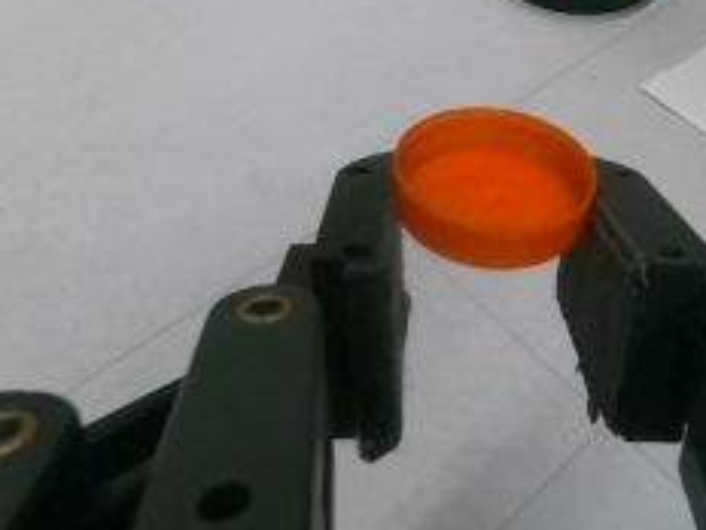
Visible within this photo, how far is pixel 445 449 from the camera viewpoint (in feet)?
0.497

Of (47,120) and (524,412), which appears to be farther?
(47,120)

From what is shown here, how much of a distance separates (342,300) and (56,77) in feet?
0.651

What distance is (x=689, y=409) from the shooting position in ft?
0.259

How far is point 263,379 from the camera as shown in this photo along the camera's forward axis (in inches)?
2.57

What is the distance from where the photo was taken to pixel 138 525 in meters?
0.051

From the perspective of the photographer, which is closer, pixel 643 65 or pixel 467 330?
pixel 467 330

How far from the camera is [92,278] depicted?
18.8 centimetres

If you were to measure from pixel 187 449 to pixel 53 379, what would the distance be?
0.128 metres

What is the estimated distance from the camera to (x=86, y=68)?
0.241m

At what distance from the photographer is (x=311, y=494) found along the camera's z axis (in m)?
0.053

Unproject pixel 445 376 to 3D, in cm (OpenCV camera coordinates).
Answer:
(2.3, 2.8, 16.2)

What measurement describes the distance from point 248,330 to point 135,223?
0.448ft

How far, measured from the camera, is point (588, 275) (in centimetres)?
9.3

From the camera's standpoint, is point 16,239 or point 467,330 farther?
point 16,239

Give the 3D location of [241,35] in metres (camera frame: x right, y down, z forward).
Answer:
(-0.039, -0.083, 0.247)
